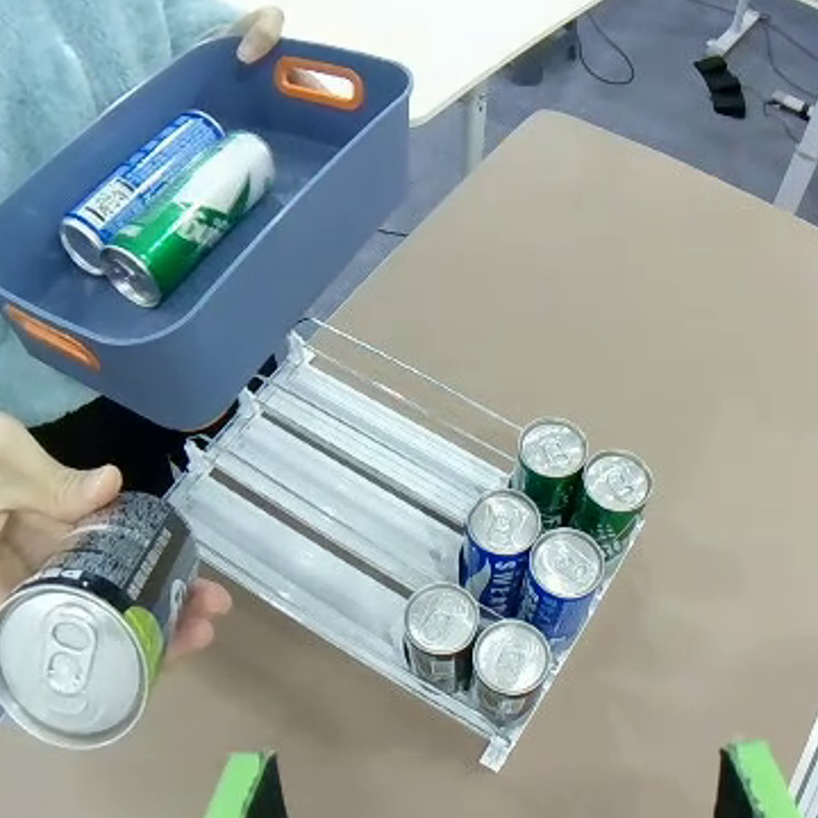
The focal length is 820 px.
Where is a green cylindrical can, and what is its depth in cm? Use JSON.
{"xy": [619, 480], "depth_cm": 58.6}
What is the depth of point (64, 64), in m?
0.493
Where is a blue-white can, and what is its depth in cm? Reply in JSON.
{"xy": [194, 132], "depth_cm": 49.8}
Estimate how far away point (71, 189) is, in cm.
46.6
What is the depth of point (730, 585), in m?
0.711
